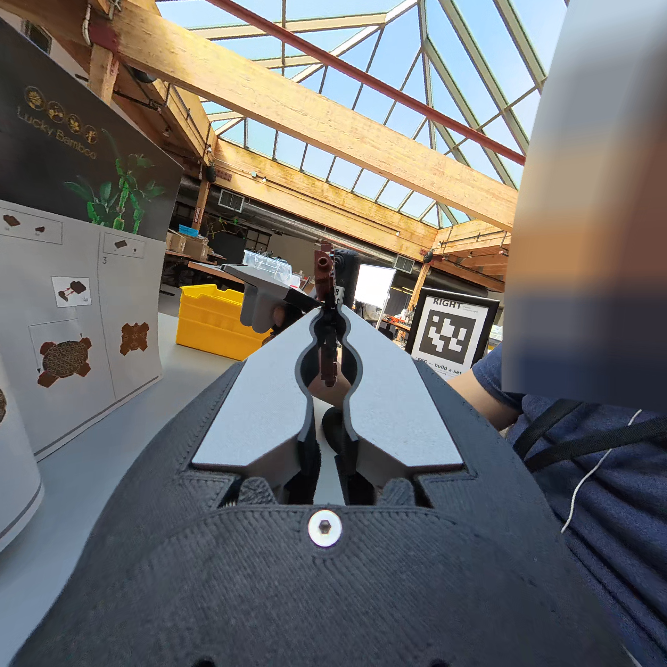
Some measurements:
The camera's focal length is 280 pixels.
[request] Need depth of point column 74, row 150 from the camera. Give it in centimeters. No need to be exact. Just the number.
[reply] 21
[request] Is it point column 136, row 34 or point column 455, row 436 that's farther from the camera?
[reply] point column 136, row 34
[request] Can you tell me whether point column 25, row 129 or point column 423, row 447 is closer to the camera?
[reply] point column 423, row 447
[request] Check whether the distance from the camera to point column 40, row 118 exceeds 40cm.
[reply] no
